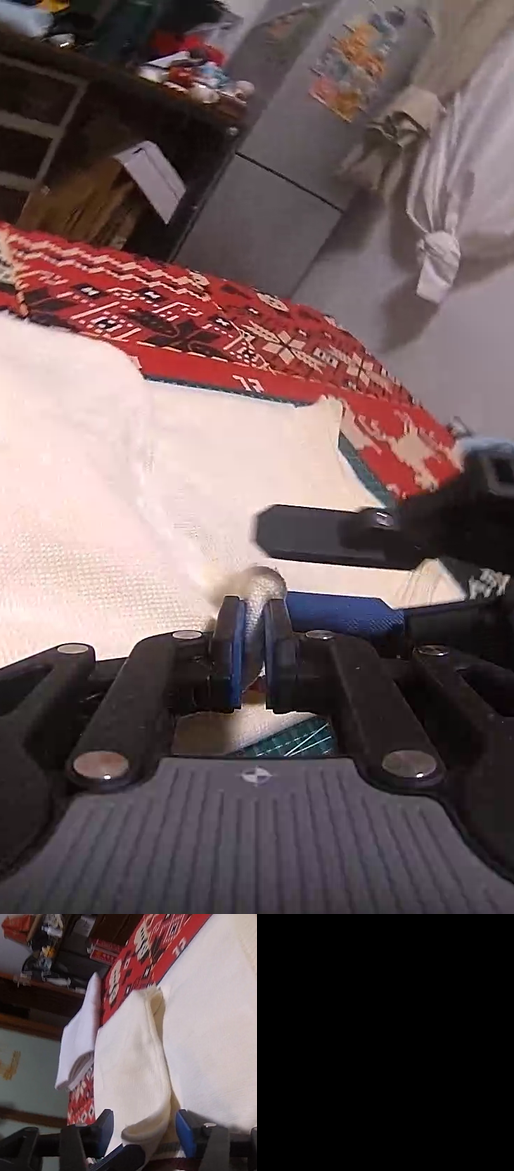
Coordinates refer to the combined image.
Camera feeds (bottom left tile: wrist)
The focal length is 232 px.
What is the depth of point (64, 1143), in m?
0.077
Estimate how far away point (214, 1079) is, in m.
0.153
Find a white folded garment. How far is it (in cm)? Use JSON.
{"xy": [80, 1037], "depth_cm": 50.6}
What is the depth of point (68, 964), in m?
2.321
